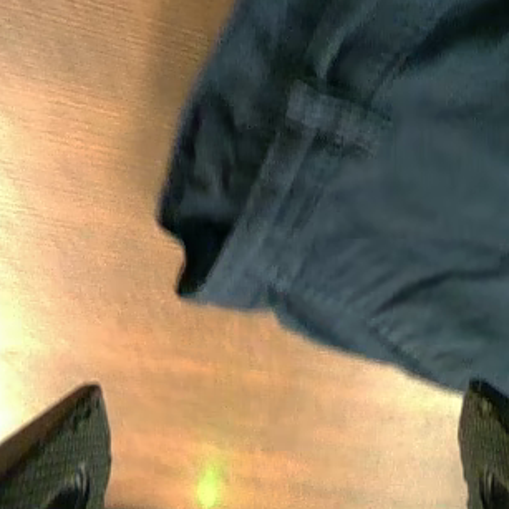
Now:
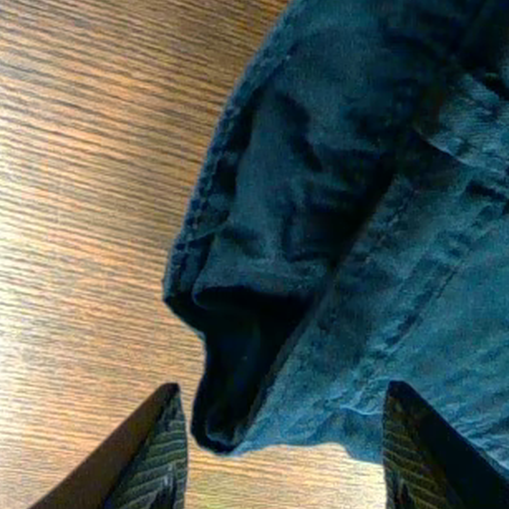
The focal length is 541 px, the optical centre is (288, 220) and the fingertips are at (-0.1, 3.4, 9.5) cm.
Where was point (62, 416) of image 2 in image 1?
[88, 334]
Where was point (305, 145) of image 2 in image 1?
[231, 125]
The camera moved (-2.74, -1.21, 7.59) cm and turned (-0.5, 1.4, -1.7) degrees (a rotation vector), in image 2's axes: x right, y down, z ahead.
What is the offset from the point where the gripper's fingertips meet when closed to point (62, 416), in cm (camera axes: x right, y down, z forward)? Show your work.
Match in image 1: (88, 334)
Lens distortion: small
With the camera's turn undone = (88, 334) rotated by (0.5, -1.4, 1.7) degrees = (70, 324)
Disparity in y = 324 - 416 = -92 px
Pixels from centre = 324 - 220 = 104 px
Depth = (focal length * move down - pixels from centre * move ahead) / disparity = (541 * (-1.21) - 104 * 7.59) / (-92) = (-654.61 - 789.36) / (-92) = -1443.97 / (-92) = 15.7 cm
Right of the camera = (x - centre x) * depth / focal length = (62 - 288) * 15.7 / 541 = -6.6 cm
Down from the camera = (y - centre y) * depth / focal length = (416 - 220) * 15.7 / 541 = 5.7 cm
From the fingertips = (right, down, depth) - fingertips = (-6.6, 5.7, 15.7) - (-0.1, 3.4, 9.5) = (-6.5, 2.3, 6.2) cm
Between the fingers? no
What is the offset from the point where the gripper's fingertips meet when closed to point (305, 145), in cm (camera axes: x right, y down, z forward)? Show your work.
Match in image 1: (231, 125)
Lens distortion: small
With the camera's turn undone = (231, 125) rotated by (0.5, -1.4, 1.7) degrees = (220, 118)
Disparity in x = 220 - 305 = -85 px
Pixels from centre = 220 - 288 = -68 px
Depth = (focal length * move right - pixels from centre * move ahead) / disparity = (541 * (-2.74) - (-68) * 7.59) / (-85) = (-1482.34 - (-516.12)) / (-85) = -966.22 / (-85) = 11.4 cm
Right of the camera = (x - centre x) * depth / focal length = (305 - 288) * 11.4 / 541 = 0.4 cm
Down from the camera = (y - centre y) * depth / focal length = (145 - 220) * 11.4 / 541 = -1.6 cm
From the fingertips = (right, down, depth) - fingertips = (0.4, -1.6, 11.4) - (-0.1, 3.4, 9.5) = (0.5, -5.0, 1.9) cm
Between the fingers? no
